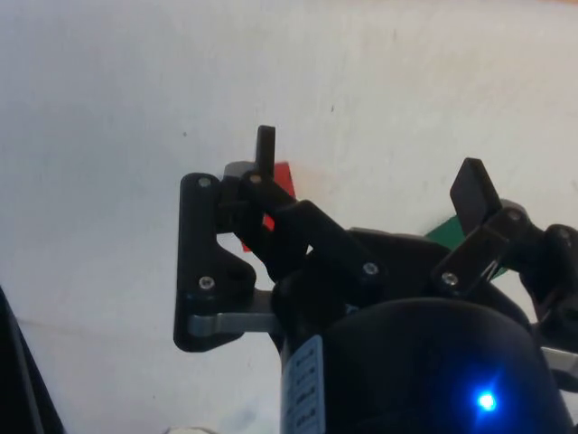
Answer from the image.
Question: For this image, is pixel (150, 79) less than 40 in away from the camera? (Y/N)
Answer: Y

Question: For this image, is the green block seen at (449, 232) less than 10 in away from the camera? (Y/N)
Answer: N

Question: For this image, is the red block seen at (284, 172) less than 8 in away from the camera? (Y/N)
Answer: N

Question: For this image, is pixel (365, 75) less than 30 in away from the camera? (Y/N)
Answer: Y

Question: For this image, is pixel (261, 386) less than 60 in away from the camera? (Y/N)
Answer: Y

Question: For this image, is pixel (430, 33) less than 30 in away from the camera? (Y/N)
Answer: Y

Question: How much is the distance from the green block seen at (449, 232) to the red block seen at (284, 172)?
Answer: approximately 7.1 in

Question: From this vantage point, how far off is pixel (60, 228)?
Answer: approximately 18.6 in

